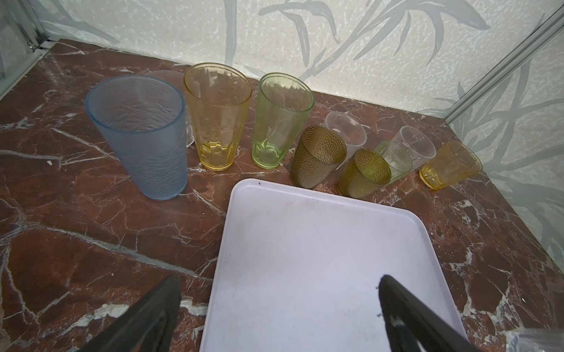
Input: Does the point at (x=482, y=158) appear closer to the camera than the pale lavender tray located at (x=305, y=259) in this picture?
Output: nope
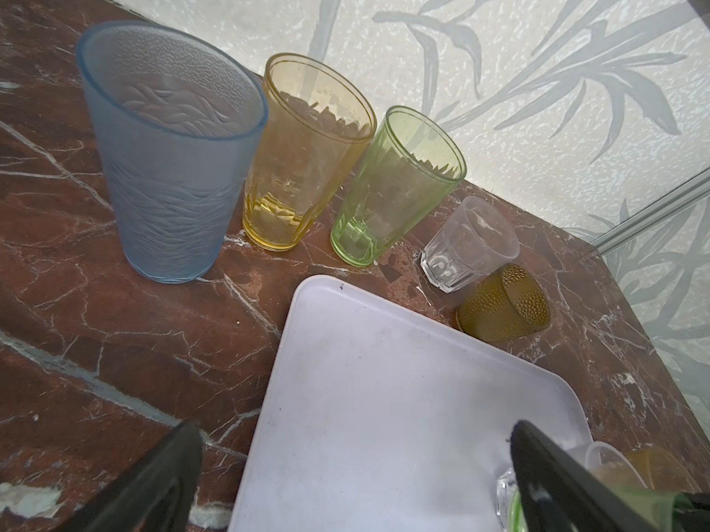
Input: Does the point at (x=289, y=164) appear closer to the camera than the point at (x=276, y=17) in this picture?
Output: yep
